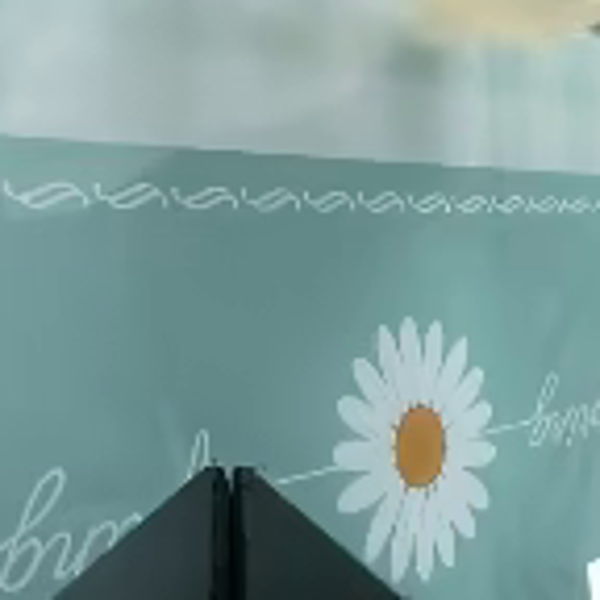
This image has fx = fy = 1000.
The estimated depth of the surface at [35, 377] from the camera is 0.321 metres.
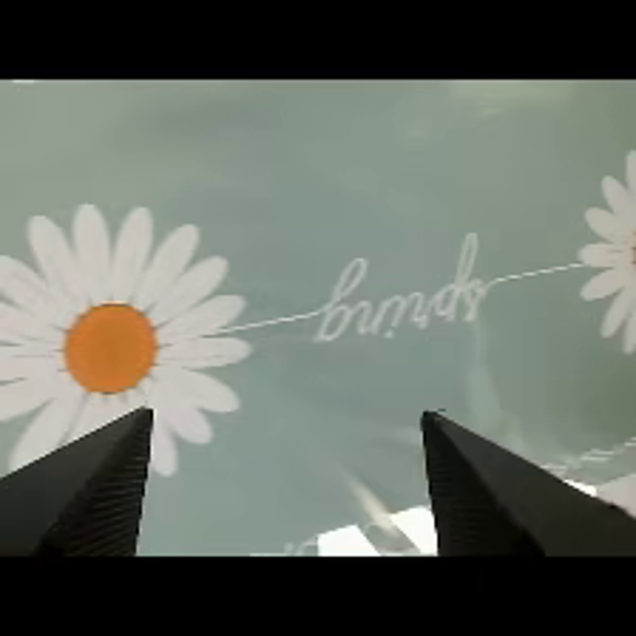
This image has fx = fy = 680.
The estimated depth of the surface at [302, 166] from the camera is 0.309 metres.
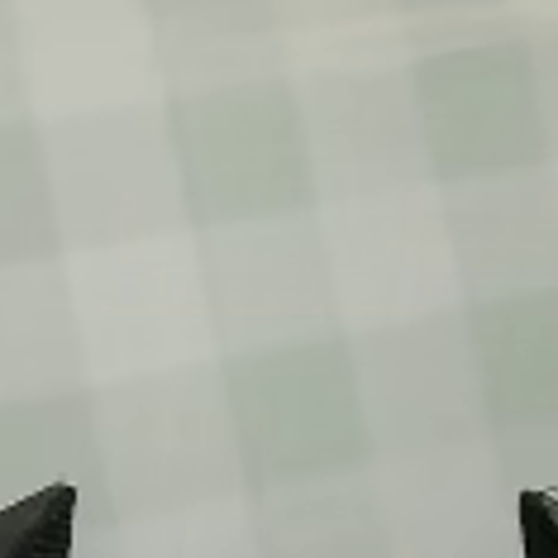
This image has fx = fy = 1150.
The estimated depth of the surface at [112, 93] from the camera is 0.347 metres.
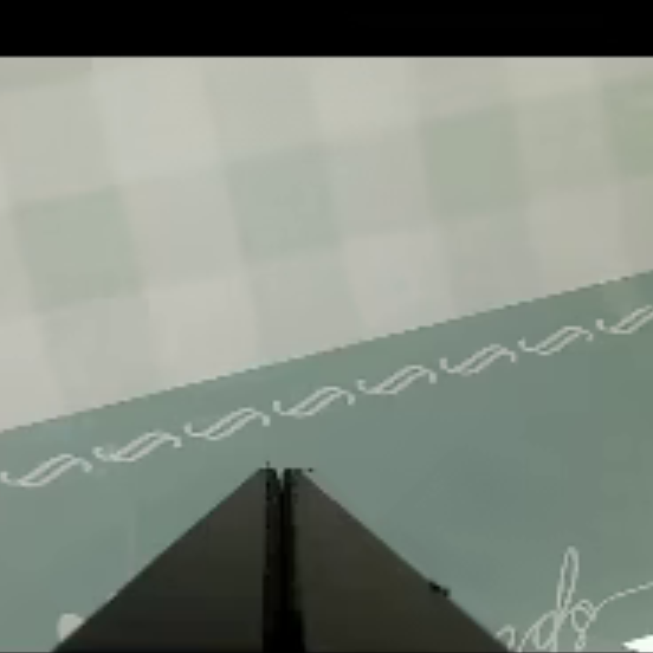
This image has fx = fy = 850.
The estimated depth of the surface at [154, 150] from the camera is 0.315 metres.
